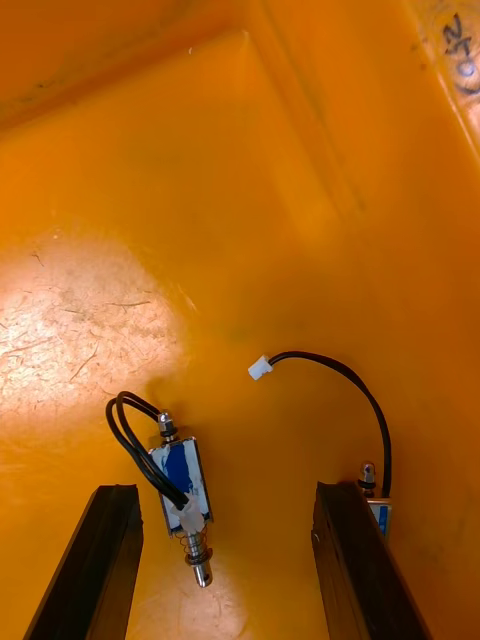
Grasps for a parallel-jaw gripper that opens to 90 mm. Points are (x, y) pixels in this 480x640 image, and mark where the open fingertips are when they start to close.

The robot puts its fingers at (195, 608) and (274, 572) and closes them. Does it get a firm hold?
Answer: No

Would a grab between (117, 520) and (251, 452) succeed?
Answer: Yes

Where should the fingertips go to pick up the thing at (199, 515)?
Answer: [[132, 520], [240, 458]]

